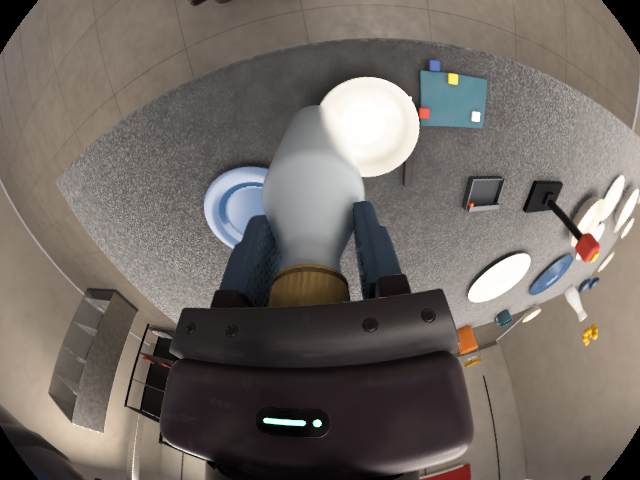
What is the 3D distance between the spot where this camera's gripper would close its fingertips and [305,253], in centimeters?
4.0

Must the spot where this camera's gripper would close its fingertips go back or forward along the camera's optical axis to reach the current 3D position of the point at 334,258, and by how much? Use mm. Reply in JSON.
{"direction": "back", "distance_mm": 34}

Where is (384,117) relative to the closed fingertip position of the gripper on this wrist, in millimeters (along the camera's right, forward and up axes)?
(109, 185, 196)

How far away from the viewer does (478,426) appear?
2.83m

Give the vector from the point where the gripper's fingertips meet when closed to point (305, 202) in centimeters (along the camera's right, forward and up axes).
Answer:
(-0.3, -2.4, 1.4)

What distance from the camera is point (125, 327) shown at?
7.429 ft

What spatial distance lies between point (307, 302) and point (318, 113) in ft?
0.65

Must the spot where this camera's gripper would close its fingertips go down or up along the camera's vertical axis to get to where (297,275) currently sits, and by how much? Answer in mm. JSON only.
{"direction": "down", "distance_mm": 17}

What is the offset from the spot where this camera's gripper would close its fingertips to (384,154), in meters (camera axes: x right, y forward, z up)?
(0.113, 0.219, 0.142)

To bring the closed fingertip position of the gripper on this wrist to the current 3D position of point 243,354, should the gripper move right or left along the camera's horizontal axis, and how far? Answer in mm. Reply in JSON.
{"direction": "left", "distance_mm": 19}

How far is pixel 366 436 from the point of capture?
0.04 m

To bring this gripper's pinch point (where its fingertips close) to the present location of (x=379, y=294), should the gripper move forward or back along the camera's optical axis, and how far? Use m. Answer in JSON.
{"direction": "back", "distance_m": 0.058}

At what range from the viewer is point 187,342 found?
0.202ft

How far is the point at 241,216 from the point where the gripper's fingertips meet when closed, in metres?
0.37

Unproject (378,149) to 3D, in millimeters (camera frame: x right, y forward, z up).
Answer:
(100, 351, 155)

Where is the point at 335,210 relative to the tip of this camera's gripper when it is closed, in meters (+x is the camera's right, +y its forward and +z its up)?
(0.011, -0.022, 0.011)

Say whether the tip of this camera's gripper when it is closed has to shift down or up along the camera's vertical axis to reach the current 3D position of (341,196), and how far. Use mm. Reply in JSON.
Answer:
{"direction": "up", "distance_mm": 19}

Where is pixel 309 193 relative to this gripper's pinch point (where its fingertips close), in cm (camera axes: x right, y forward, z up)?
(-0.2, -2.2, 1.9)

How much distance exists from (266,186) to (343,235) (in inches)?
2.21

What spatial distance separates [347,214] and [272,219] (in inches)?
1.59
